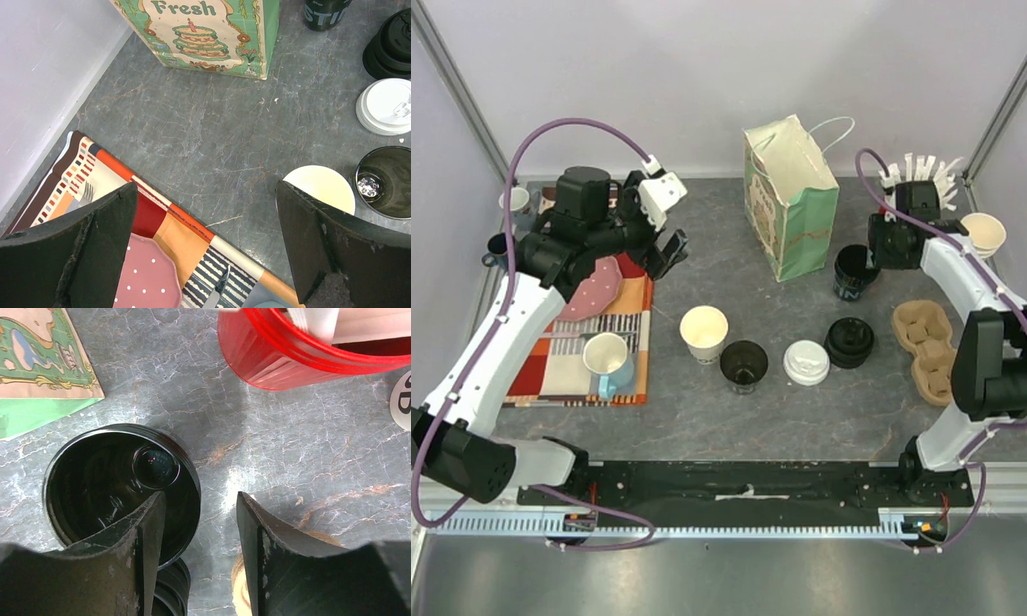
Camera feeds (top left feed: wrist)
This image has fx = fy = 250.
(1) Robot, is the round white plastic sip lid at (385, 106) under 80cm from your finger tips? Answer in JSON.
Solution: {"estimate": true}
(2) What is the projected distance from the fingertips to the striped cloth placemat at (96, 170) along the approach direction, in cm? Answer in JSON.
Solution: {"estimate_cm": 21.2}
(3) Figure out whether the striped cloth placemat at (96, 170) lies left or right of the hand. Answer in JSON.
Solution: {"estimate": "left"}
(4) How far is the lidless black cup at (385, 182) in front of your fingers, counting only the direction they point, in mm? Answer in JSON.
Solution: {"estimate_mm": 125}
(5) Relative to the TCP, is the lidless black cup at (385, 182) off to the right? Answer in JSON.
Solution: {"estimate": true}
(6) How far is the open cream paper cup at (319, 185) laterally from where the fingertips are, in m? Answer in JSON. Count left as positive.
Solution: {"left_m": -0.138}
